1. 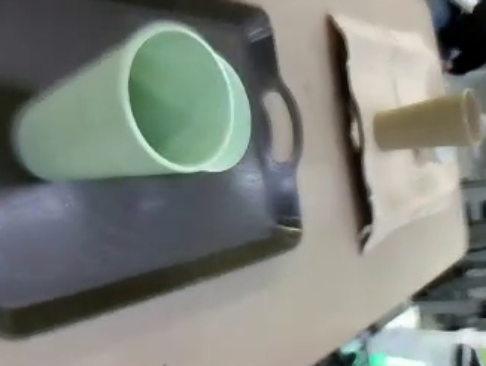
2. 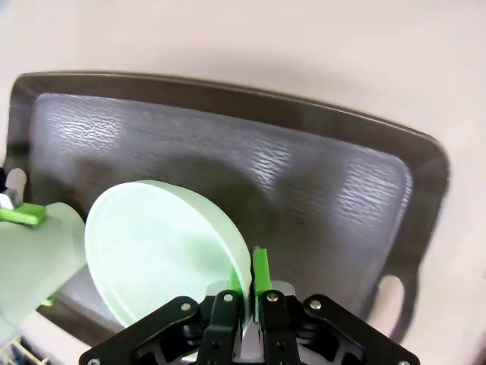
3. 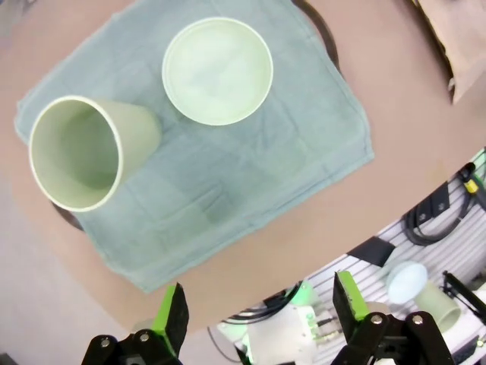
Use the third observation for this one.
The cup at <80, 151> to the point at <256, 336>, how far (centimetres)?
50 cm

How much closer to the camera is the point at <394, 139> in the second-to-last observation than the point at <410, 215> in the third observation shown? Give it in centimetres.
38 cm

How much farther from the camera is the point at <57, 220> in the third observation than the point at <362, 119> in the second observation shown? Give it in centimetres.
22 cm

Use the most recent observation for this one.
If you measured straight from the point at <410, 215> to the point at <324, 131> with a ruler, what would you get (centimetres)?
36 cm

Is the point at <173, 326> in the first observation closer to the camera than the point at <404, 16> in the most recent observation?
no

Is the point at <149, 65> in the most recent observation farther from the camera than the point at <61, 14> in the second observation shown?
yes

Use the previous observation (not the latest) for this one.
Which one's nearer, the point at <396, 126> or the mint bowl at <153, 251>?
the point at <396, 126>

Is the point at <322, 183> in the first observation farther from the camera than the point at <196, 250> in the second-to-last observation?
yes

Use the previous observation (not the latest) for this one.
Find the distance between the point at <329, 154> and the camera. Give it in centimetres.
18 cm

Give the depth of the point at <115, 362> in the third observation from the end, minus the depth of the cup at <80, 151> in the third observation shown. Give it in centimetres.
20 cm

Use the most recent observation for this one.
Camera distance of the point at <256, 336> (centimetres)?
54 cm

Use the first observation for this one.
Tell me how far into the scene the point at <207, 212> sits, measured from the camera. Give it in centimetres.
55 cm

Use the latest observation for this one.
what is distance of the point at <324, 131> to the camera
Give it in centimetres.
33 cm

